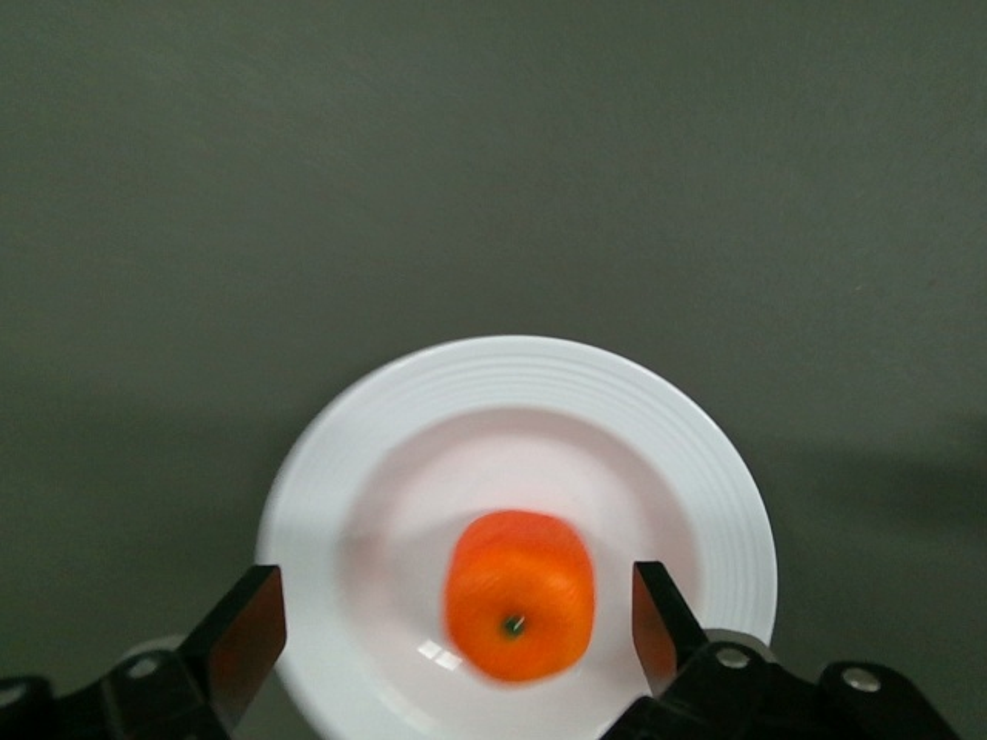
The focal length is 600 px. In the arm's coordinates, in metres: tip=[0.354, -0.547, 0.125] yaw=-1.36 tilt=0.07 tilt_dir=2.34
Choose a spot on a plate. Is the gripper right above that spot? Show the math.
Plate: pixel (355, 463)
Spot straight below the gripper: (490, 477)
Offset right in the image ≈ -0.058 m
Offset up in the image ≈ 0.012 m
Image right, in the arm's axes = (cos(yaw), sin(yaw)) = (cos(-1.36), sin(-1.36)) = (0.209, -0.978)
Image up, in the arm's axes = (-sin(yaw), cos(yaw)) = (0.978, 0.209)
Move = offset right · image right + offset up · image up = -0.058 · (0.209, -0.978) + 0.012 · (0.978, 0.209) = (0.000, 0.059) m
Goal = tip + move = (0.354, -0.547) + (0.000, 0.059) = (0.354, -0.488) m
Distance to move = √(0.000² + 0.059²) = 0.059 m
Lined up (within 0.02 m)? 0.059 ≥ 0.02, so no
